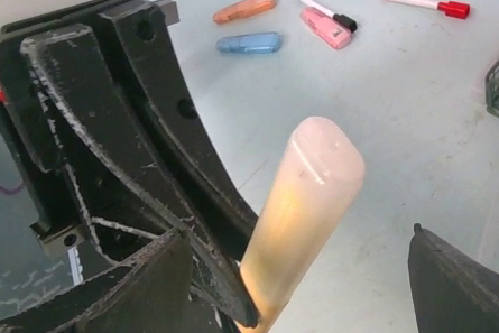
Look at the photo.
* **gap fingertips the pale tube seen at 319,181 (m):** 0.036
